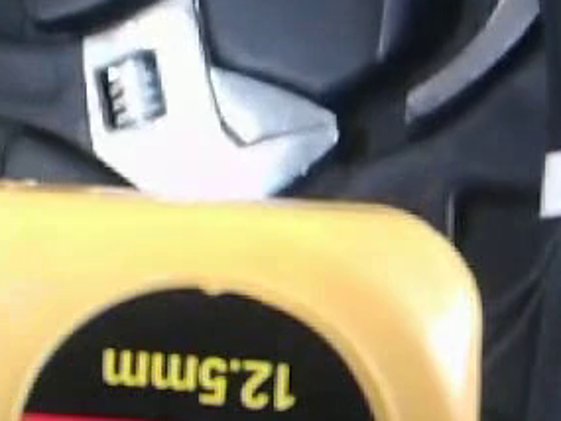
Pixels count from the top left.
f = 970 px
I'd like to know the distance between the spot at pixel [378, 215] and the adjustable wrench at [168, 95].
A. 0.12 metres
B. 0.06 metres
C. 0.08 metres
A.
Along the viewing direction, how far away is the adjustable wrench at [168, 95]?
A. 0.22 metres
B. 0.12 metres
A.
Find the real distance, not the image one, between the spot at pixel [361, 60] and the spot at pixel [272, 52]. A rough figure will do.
0.02 metres.
